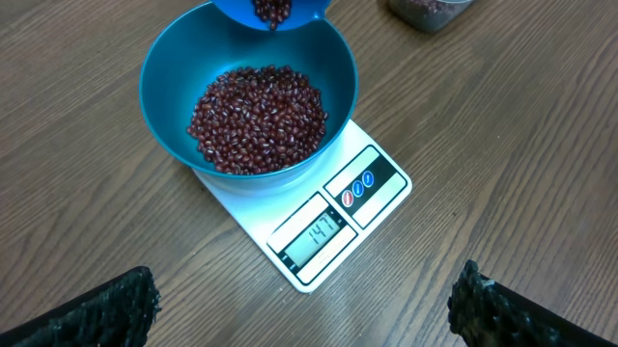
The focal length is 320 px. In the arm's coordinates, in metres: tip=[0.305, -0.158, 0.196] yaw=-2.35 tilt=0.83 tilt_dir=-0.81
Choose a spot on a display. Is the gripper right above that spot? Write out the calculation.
Display: at (316, 235)
Going straight down, the gripper lands at: (301, 292)
Offset right in the picture ≈ 0.012 m
Offset up in the picture ≈ 0.049 m
Picture right, in the arm's axes = (cos(yaw), sin(yaw)) = (cos(-2.35), sin(-2.35)) = (-0.703, -0.711)
Picture up, in the arm's axes = (-sin(yaw), cos(yaw)) = (0.711, -0.703)
Move = offset right × picture right + offset up × picture up = 0.012 × (-0.703, -0.711) + 0.049 × (0.711, -0.703) = (0.026, -0.043) m
Target = tip + move = (0.305, -0.158) + (0.026, -0.043) = (0.331, -0.201) m
Distance to move = √(0.026² + (-0.043)²) = 0.050 m
Lined up (within 0.02 m)? 0.050 ≥ 0.02, so no
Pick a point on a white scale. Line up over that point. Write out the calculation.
White scale: at (307, 216)
Going straight down, the gripper lands at: (301, 292)
Offset right in the picture ≈ 0.005 m
Offset up in the picture ≈ 0.066 m
Picture right, in the arm's axes = (cos(yaw), sin(yaw)) = (cos(-2.35), sin(-2.35)) = (-0.703, -0.711)
Picture up, in the arm's axes = (-sin(yaw), cos(yaw)) = (0.711, -0.703)
Move = offset right × picture right + offset up × picture up = 0.005 × (-0.703, -0.711) + 0.066 × (0.711, -0.703) = (0.043, -0.050) m
Target = tip + move = (0.305, -0.158) + (0.043, -0.050) = (0.348, -0.208) m
Distance to move = √(0.043² + (-0.050)²) = 0.066 m
Lined up already (within 0.02 m)? 0.066 ≥ 0.02, so no
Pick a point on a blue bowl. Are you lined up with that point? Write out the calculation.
Blue bowl: at (205, 46)
Going straight down, the gripper lands at: (301, 292)
Offset right in the picture ≈ -0.092 m
Offset up in the picture ≈ 0.208 m
Picture right, in the arm's axes = (cos(yaw), sin(yaw)) = (cos(-2.35), sin(-2.35)) = (-0.703, -0.711)
Picture up, in the arm's axes = (-sin(yaw), cos(yaw)) = (0.711, -0.703)
Move = offset right × picture right + offset up × picture up = -0.092 × (-0.703, -0.711) + 0.208 × (0.711, -0.703) = (0.213, -0.081) m
Target = tip + move = (0.305, -0.158) + (0.213, -0.081) = (0.518, -0.239) m
Distance to move = √(0.213² + (-0.081)²) = 0.228 m
Lined up (within 0.02 m)? 0.228 ≥ 0.02, so no
